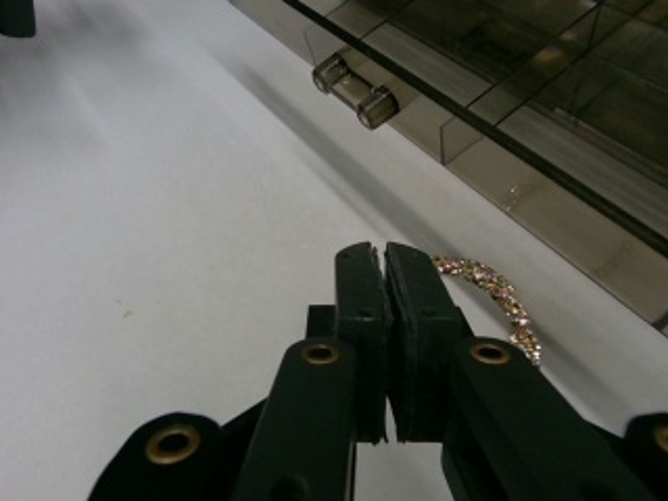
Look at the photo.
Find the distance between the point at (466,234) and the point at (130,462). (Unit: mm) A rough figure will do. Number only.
139
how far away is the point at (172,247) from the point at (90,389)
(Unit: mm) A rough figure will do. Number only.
61
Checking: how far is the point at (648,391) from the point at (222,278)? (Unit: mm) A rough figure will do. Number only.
146
